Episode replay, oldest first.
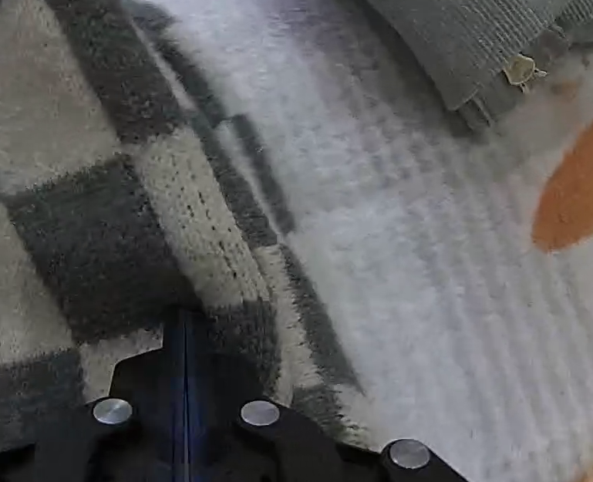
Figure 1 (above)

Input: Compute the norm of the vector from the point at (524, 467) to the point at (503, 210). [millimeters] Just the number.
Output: 109
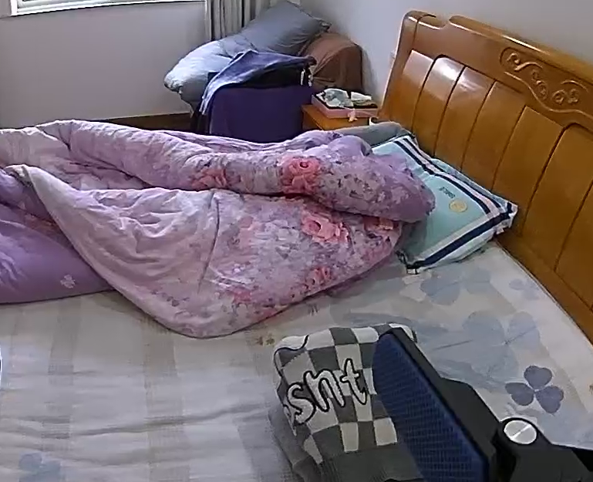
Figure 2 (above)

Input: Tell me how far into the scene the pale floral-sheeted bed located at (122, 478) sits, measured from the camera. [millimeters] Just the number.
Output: 722
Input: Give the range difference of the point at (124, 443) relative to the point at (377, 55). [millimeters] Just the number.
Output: -1614
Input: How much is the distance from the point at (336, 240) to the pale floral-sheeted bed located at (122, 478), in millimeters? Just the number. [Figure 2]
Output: 735
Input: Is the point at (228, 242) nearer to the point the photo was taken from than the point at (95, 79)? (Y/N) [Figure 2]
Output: Y
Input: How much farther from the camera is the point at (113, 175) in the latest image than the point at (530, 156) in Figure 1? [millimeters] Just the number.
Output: 1286
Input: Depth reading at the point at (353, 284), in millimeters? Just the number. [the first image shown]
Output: 195
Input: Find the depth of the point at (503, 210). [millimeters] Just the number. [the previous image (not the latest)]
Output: 187
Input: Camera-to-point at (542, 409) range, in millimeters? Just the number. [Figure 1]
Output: 174
